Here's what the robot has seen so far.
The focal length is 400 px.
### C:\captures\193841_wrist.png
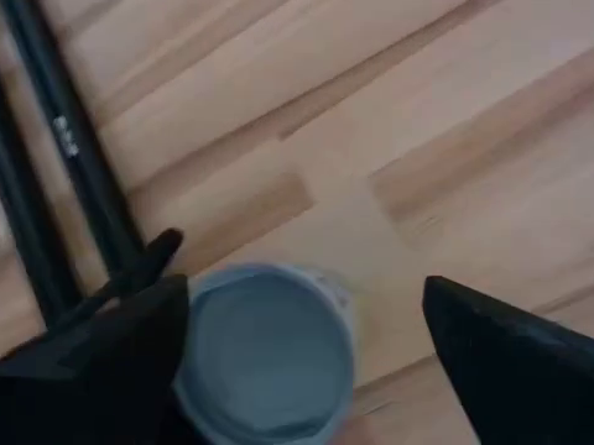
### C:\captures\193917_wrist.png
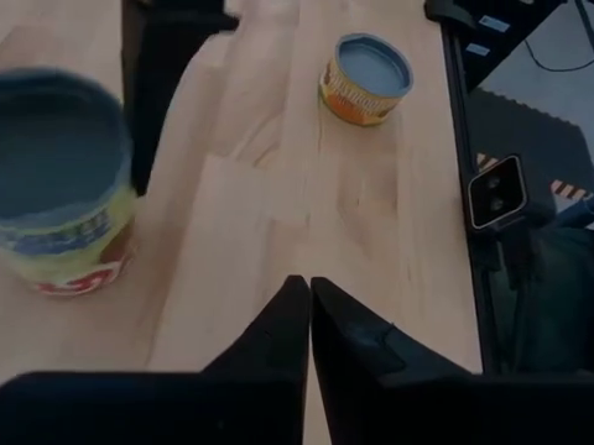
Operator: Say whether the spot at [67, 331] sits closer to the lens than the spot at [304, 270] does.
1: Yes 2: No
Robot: 1
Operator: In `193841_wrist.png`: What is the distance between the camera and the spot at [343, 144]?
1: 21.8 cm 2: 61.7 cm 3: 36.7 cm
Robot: 1
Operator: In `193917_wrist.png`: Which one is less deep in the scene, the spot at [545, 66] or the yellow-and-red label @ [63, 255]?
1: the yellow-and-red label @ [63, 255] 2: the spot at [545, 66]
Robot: 1
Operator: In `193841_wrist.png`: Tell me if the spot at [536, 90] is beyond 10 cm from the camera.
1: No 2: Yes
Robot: 2
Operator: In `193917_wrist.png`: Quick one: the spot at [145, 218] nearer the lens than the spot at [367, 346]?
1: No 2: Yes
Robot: 1
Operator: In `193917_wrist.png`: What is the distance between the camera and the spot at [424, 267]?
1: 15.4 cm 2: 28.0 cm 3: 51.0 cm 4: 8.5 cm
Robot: 2
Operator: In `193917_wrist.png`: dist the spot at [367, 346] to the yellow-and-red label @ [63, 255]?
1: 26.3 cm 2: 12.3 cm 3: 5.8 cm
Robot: 2
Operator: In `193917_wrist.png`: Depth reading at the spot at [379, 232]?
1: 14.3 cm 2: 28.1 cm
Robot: 2
